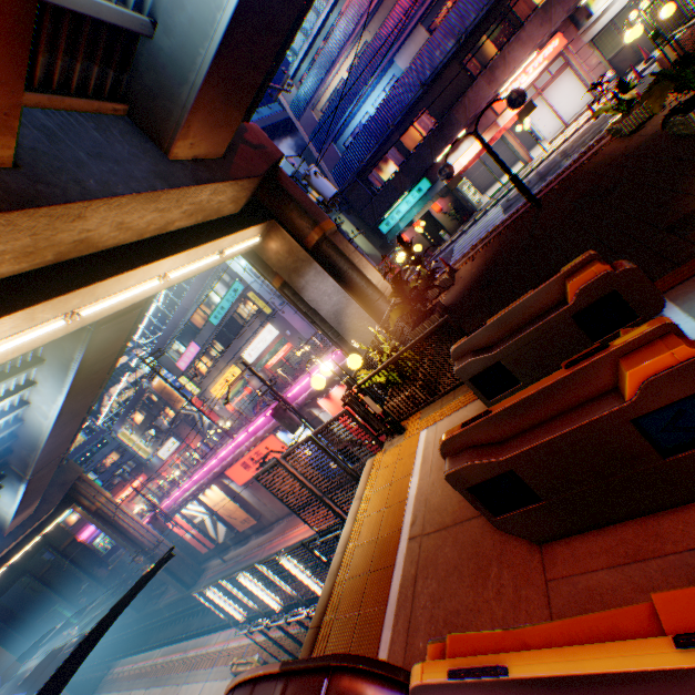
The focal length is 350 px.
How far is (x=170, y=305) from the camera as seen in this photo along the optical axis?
217 ft

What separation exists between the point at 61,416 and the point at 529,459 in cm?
1923

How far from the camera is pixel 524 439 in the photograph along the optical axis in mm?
2773

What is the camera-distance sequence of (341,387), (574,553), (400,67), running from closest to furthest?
(574,553)
(341,387)
(400,67)

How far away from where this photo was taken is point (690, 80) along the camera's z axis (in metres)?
6.64

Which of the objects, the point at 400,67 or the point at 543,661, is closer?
the point at 543,661

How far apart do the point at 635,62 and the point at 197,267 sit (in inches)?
919

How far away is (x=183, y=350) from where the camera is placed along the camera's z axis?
125 feet

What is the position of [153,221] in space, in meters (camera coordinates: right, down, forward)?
(-4.34, -2.83, 7.96)

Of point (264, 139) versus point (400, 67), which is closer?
point (264, 139)

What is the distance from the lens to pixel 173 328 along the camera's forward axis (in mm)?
36007

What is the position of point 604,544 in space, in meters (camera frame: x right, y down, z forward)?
(1.98, 1.52, 2.72)

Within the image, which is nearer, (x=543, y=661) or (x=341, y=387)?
(x=543, y=661)

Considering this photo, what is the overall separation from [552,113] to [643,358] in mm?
26872

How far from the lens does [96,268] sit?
23.0ft

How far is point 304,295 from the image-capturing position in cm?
1390

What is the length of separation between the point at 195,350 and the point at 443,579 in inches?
1446

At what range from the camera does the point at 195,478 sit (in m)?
27.9

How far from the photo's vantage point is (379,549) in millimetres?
4768

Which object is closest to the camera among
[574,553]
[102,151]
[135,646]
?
[574,553]

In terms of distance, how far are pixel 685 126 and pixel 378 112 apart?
741 inches

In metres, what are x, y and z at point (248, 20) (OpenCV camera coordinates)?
(-1.92, -6.36, 6.91)

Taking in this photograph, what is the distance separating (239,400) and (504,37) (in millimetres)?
36002
